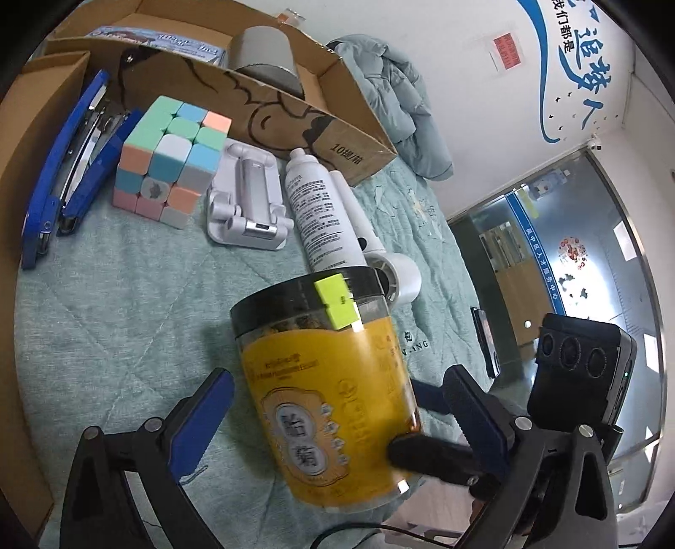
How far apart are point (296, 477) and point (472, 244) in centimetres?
281.1

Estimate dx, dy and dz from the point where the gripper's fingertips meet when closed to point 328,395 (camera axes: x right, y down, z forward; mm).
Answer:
(-3, 10, -23)

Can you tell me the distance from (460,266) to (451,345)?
0.313 metres

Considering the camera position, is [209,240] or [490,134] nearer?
[209,240]

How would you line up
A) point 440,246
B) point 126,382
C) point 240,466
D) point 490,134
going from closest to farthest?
point 126,382, point 240,466, point 440,246, point 490,134

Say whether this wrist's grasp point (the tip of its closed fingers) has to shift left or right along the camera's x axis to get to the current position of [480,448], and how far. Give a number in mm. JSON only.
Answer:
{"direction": "right", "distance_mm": 52}

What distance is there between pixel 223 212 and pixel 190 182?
4.2 centimetres

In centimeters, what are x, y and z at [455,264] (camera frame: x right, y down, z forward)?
(28.0, -6.6, 57.3)

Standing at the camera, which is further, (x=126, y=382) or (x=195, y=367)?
(x=195, y=367)

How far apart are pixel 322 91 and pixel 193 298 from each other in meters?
0.488

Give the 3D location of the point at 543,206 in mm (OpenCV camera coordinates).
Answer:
(2041, -853, 1873)

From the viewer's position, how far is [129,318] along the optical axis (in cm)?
11.0

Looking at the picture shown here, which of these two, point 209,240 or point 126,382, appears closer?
point 126,382

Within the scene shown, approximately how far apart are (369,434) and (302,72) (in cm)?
59.5

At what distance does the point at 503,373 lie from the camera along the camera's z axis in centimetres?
215.5

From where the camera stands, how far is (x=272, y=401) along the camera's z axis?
0.372 feet

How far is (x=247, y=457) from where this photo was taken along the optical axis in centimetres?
12.6

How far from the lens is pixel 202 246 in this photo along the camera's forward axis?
16.1 centimetres

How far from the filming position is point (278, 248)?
20.5 cm

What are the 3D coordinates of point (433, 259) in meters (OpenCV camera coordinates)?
(0.172, -0.060, 0.444)

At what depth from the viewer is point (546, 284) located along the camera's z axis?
1.873 m

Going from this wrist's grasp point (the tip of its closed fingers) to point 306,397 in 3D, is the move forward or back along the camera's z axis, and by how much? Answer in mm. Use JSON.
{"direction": "back", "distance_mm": 22}

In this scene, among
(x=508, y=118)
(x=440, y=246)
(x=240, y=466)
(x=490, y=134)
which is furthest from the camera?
(x=490, y=134)

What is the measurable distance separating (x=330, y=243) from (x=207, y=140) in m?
0.122

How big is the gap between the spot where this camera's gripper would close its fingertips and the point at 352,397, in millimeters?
26

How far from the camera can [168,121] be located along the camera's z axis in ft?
0.350

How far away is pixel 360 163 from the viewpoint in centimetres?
29.5
